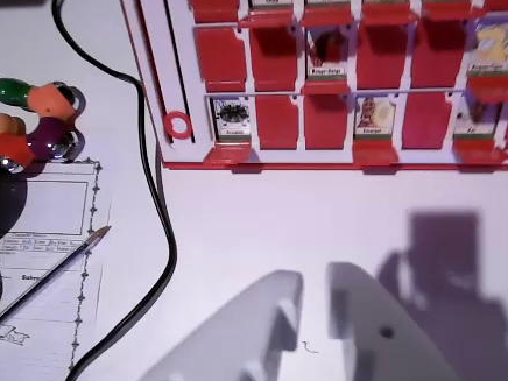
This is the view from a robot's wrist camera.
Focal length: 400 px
### Set the gripper width for the labelled card @ (374, 112): how wide is it in centimeters? Return JSON.
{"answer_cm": 2.4}

